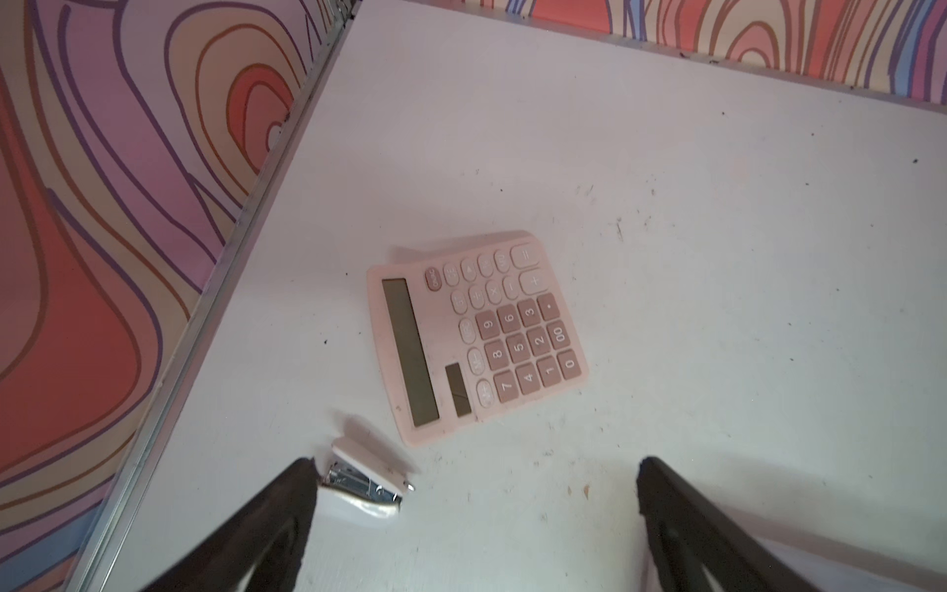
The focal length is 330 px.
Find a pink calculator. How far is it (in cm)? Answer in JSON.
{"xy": [478, 348], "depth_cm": 23.8}
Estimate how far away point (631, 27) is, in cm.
37.3
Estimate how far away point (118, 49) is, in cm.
21.6
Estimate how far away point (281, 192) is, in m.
0.30
